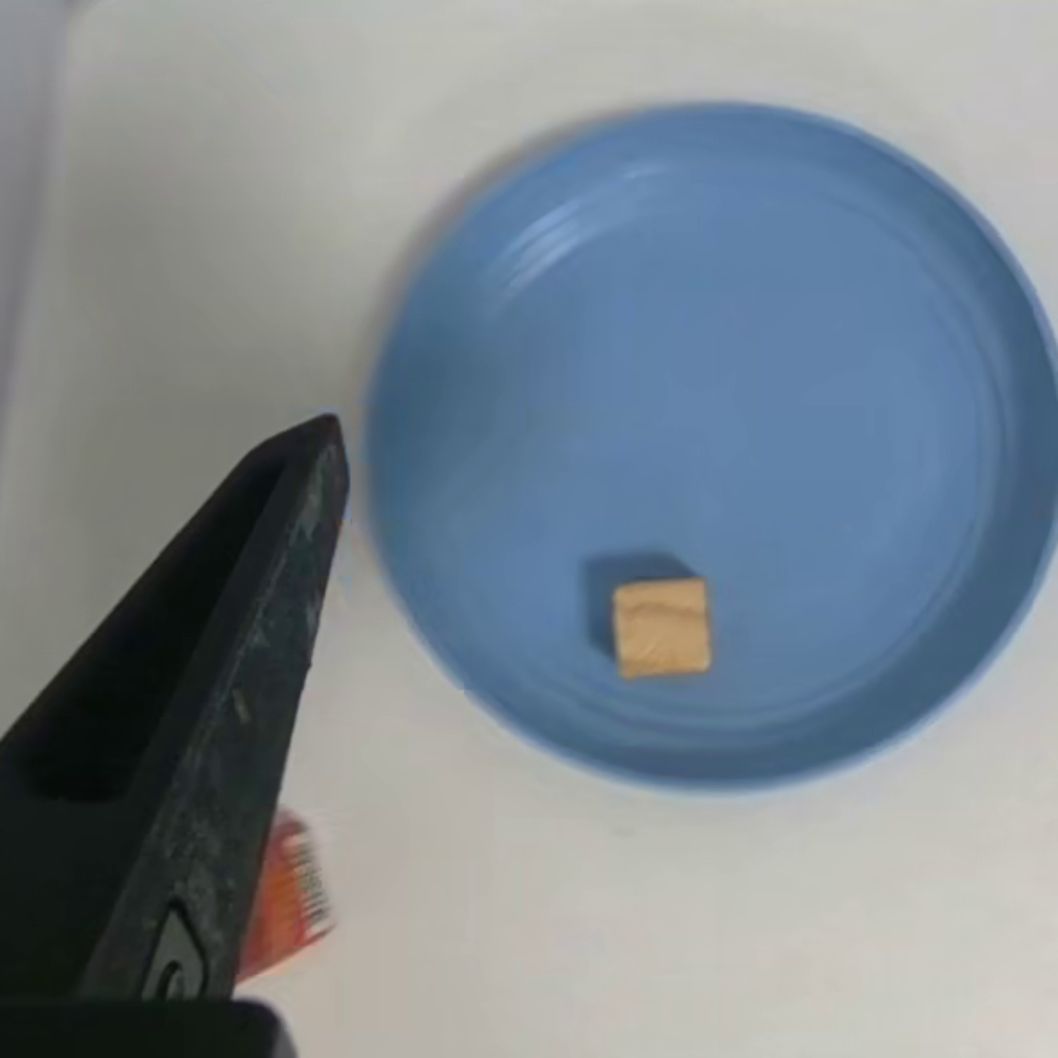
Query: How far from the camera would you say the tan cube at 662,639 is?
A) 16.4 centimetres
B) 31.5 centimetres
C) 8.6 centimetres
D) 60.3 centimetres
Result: B) 31.5 centimetres
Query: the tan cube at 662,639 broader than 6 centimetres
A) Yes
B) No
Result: B) No
